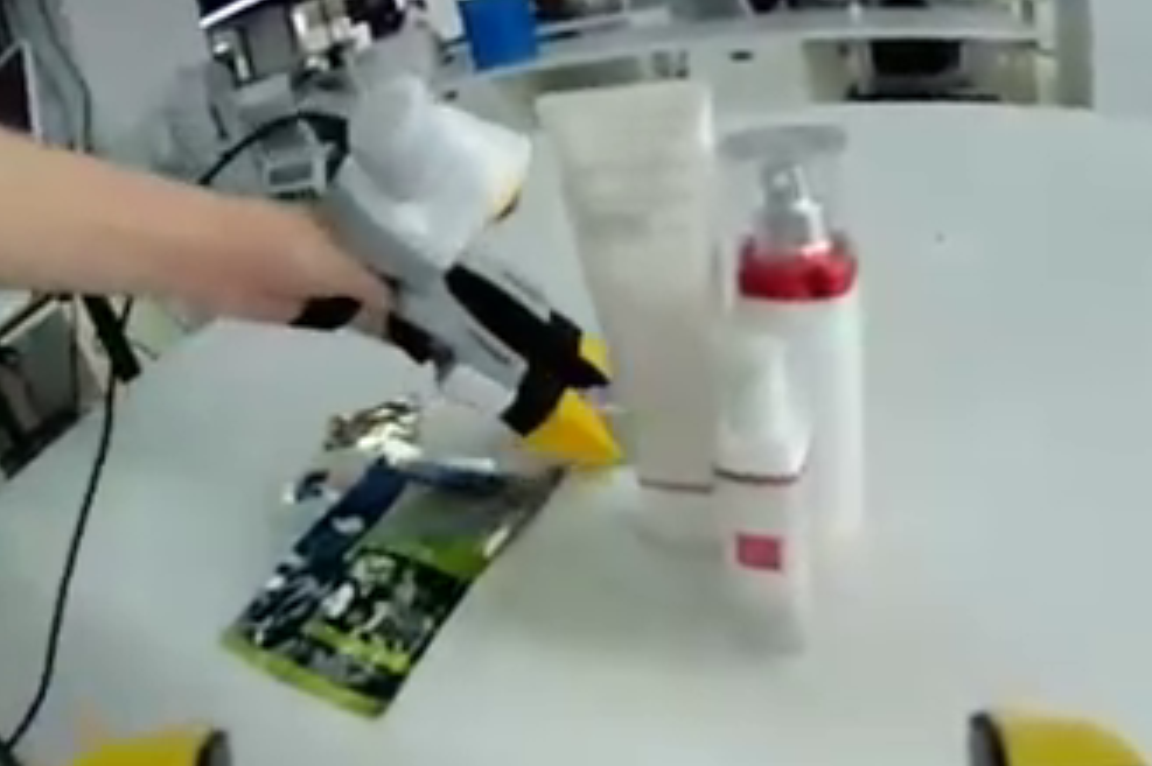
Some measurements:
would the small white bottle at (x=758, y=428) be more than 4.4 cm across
No

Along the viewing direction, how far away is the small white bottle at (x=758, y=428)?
Maybe 20.6 cm.

